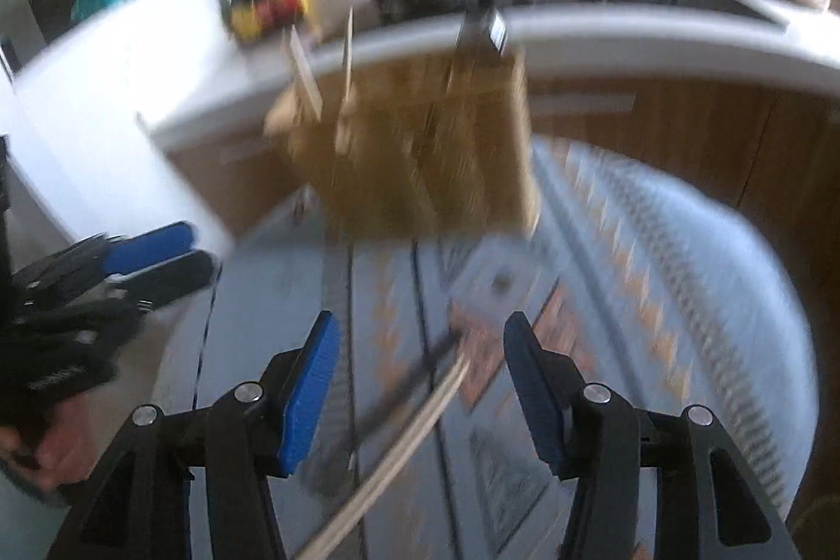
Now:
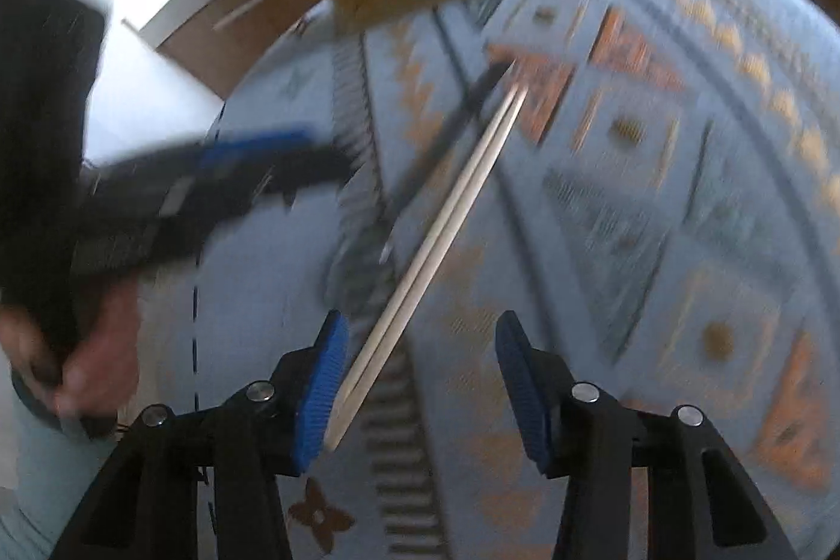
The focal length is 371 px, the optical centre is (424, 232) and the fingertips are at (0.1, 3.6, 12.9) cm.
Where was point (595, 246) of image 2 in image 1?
[493, 489]
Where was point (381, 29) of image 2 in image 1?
[367, 249]
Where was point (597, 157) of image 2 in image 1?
[510, 426]
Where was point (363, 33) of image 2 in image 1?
[351, 247]
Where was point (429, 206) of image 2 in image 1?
[388, 436]
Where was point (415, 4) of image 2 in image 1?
[399, 233]
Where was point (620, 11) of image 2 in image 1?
[564, 287]
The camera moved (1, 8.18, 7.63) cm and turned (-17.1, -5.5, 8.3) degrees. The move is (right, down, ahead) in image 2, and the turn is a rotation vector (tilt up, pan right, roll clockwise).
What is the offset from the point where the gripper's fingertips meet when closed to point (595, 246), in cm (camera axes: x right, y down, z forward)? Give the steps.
In image 1: (493, 489)
Lens distortion: too large to triangulate
Estimated depth ≈ 14.1 cm
Right of the camera ≈ 7.0 cm
Down from the camera ≈ 0.6 cm
Offset = (right, down, depth) - fingertips = (7.0, 0.6, 14.1) - (0.1, 3.6, 12.9) = (6.9, -3.0, 1.2) cm
Between the fingers? no
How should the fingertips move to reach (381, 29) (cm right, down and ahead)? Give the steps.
In image 1: (367, 249)
Lens distortion: too large to triangulate
Estimated depth ≈ 26.0 cm
Right of the camera ≈ -3.4 cm
Down from the camera ≈ -16.1 cm
Offset = (right, down, depth) - fingertips = (-3.4, -16.1, 26.0) - (0.1, 3.6, 12.9) = (-3.5, -19.7, 13.1) cm
Between the fingers? no
